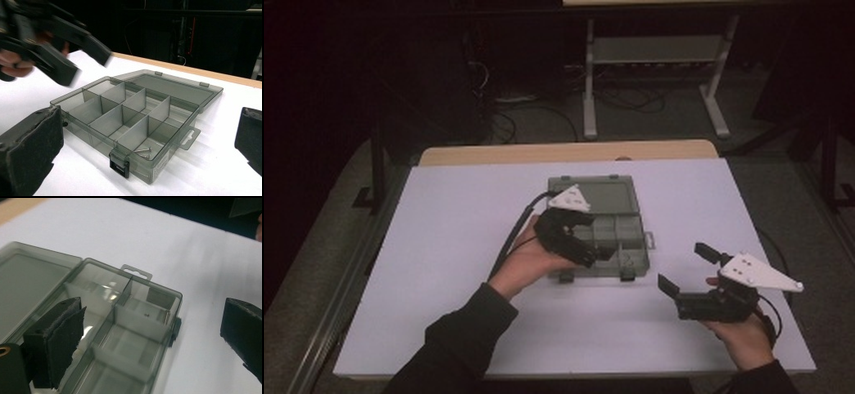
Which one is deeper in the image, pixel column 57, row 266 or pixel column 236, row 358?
Pixel column 57, row 266 is further away.

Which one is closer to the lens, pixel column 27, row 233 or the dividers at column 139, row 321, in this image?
Looks like the dividers at column 139, row 321.

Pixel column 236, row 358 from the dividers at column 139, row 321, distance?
I get 12.8 cm.

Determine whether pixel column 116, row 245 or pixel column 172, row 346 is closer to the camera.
Pixel column 172, row 346 is nearer.

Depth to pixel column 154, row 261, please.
The camera is 29.8 cm from pixel column 154, row 261.

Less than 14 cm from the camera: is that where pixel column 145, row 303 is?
no

